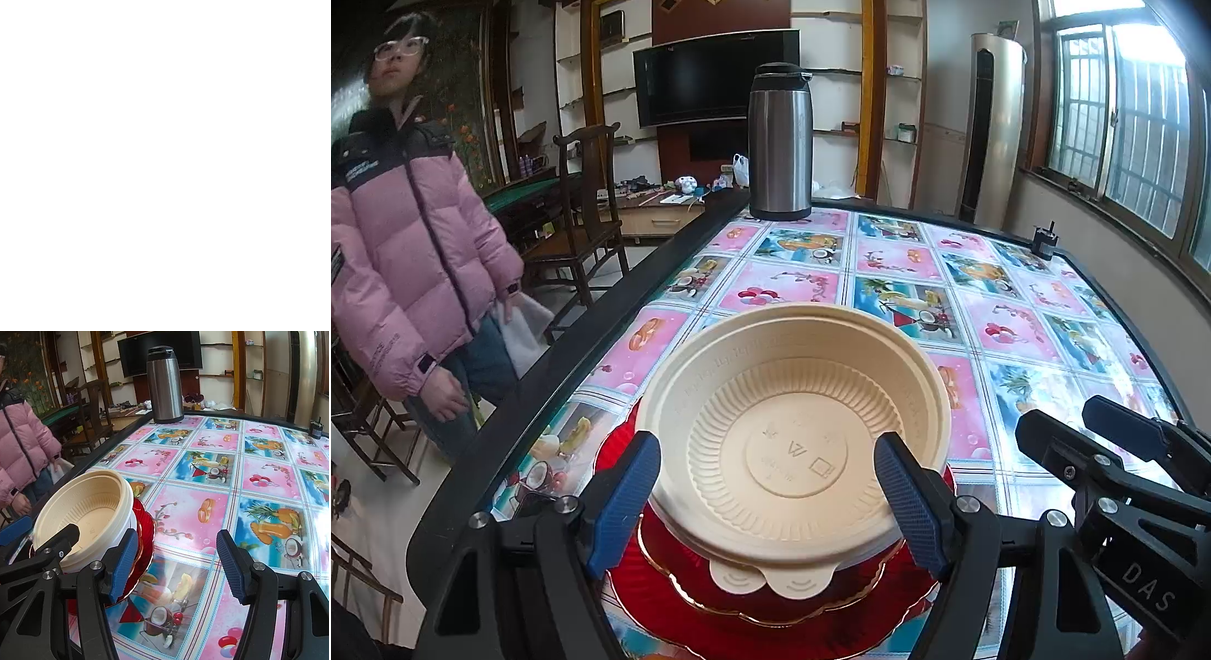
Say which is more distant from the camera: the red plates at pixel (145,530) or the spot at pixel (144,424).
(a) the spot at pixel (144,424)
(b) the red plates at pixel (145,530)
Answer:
a
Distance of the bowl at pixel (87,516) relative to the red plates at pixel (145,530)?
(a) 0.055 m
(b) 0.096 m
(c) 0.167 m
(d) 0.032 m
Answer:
b
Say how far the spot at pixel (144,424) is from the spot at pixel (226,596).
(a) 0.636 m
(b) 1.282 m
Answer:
a
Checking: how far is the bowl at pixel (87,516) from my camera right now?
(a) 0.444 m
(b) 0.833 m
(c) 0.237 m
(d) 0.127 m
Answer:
c
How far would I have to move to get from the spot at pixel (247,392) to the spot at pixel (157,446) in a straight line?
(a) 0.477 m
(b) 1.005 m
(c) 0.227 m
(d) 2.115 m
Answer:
d
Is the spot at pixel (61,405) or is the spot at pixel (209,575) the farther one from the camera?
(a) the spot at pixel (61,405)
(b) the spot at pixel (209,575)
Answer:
a
